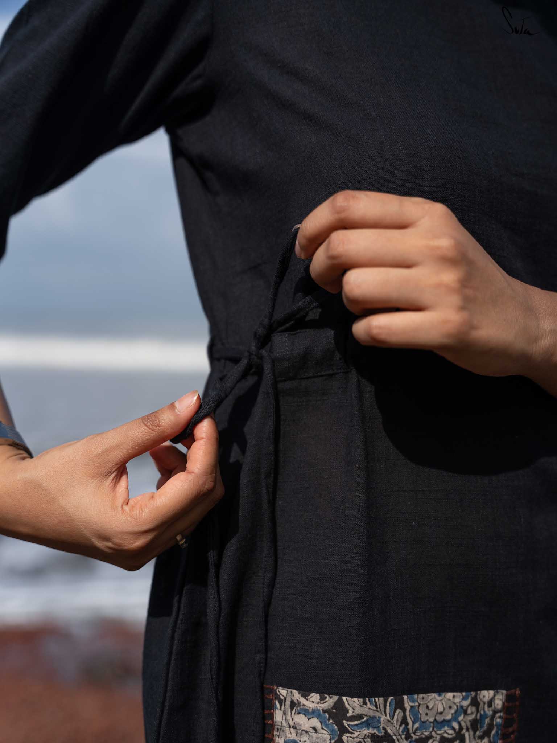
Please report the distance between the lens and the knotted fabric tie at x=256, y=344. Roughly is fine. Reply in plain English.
The knotted fabric tie at x=256, y=344 lies at roughly 427 millimetres from the camera.
